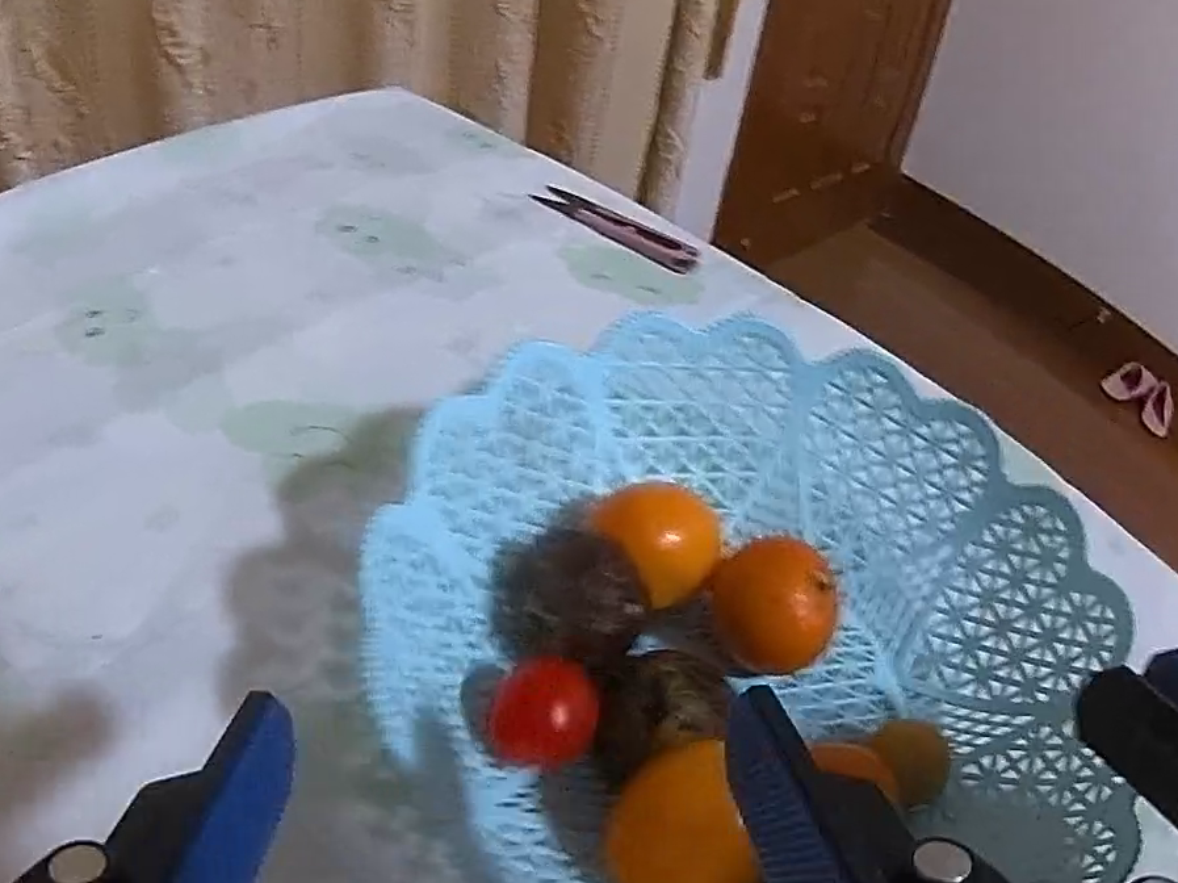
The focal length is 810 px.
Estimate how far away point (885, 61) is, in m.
1.67
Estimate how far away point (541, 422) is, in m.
0.24
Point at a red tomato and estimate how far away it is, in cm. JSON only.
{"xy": [543, 714], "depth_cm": 17.9}
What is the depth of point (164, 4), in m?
0.49
